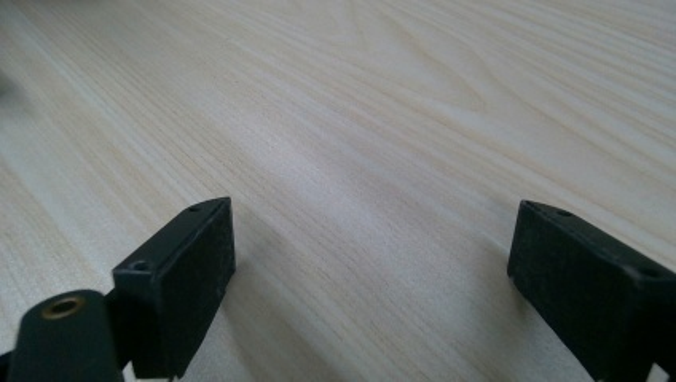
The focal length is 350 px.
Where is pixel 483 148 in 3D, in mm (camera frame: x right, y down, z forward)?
(53, -15, 124)

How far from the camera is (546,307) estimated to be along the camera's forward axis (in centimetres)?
7.8

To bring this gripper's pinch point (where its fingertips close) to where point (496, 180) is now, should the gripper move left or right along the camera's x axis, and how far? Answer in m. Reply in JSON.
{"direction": "right", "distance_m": 0.045}

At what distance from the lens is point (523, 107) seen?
0.439 ft

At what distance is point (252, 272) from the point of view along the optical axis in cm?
10.3

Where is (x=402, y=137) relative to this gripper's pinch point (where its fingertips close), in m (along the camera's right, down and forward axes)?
(0.015, -0.026, 0.014)

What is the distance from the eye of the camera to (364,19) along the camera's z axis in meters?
0.158

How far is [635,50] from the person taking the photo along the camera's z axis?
0.490ft

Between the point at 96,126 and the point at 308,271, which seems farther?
the point at 96,126

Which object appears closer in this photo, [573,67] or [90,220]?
[90,220]

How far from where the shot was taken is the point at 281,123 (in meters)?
0.130

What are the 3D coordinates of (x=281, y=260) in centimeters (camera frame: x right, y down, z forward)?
(-1.7, 2.1, 10.5)

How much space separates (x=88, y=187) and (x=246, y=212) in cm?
5.6

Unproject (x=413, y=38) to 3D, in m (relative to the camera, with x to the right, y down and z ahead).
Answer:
(0.034, -0.067, 0.152)

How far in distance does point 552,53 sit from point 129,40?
0.185 meters

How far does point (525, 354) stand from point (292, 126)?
4.02 inches

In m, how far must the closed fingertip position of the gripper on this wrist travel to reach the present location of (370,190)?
0.008

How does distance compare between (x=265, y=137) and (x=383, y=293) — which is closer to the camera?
(x=383, y=293)

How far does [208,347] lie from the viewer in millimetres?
93

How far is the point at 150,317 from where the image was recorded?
5.6 centimetres

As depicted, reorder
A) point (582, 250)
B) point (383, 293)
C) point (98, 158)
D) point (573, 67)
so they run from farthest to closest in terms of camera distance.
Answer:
point (573, 67), point (98, 158), point (383, 293), point (582, 250)

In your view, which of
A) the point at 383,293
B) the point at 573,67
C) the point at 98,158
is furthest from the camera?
the point at 573,67

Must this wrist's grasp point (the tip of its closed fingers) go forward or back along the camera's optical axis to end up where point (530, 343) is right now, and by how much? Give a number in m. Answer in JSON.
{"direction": "back", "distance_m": 0.019}

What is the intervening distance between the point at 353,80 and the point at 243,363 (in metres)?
0.108

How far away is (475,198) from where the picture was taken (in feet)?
0.376

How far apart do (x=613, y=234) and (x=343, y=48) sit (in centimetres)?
12.0

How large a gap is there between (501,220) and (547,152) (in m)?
0.035
